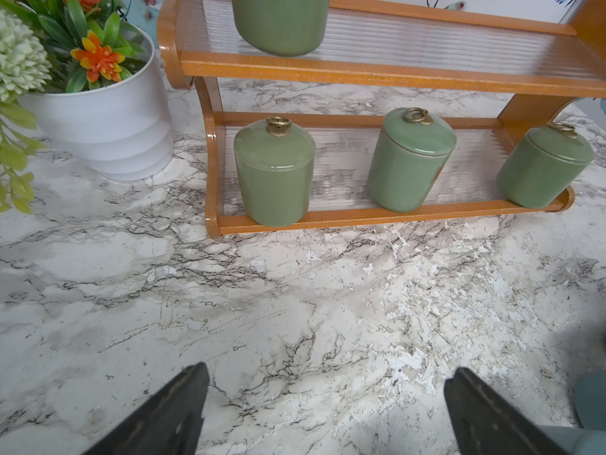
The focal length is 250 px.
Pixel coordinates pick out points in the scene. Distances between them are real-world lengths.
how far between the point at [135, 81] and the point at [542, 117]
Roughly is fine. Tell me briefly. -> The distance is about 507 mm.
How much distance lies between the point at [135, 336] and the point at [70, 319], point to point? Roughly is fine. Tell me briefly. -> Estimated: 60 mm.
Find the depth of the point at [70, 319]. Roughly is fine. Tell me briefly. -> 246 mm or so.
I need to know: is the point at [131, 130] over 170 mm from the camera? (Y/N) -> Y.
